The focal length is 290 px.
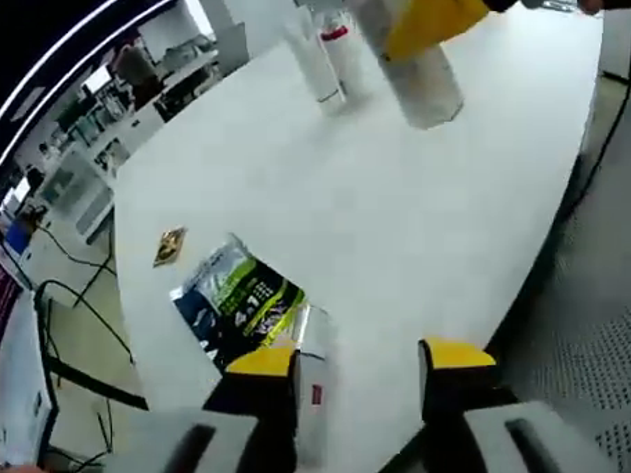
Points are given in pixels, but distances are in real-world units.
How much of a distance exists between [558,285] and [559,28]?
761 mm

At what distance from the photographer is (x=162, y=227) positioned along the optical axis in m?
0.468

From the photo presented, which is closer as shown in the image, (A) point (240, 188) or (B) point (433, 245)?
(B) point (433, 245)

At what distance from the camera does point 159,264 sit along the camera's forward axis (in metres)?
0.406

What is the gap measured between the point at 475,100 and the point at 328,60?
0.762 ft

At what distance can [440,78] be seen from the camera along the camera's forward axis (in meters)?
0.114

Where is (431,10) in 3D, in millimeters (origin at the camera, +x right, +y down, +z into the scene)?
(43, -90, 84)

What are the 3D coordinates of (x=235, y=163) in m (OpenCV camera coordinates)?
(-0.140, -0.122, 0.483)

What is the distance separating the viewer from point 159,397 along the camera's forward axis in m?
0.267

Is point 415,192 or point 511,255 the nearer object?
point 511,255

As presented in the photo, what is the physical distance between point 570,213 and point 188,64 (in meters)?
3.420

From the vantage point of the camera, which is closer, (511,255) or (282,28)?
(511,255)

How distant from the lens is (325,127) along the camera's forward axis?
434 millimetres

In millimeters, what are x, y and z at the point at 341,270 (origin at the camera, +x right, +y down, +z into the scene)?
(23, 31, 269)

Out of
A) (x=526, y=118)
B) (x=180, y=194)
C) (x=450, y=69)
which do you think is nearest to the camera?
(x=450, y=69)

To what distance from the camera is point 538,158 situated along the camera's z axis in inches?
9.44

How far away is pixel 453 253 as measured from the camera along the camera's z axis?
0.229m

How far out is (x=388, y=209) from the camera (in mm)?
287

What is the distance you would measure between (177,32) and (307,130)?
5550 mm

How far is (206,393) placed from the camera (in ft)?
0.815

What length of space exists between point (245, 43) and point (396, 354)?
2241mm

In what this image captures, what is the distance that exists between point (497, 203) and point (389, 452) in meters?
0.235

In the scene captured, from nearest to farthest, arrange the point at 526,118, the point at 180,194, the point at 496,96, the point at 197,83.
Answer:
the point at 526,118, the point at 496,96, the point at 180,194, the point at 197,83
